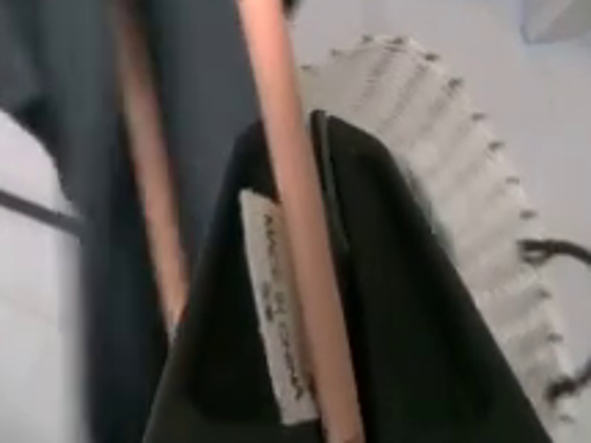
The distance from the camera to pixel (493, 70) is 1.47 metres.
The camera sees pixel (12, 193) at a depth of 1.14 metres.
The z-distance from the camera to pixel (534, 53) is 1.51 metres.
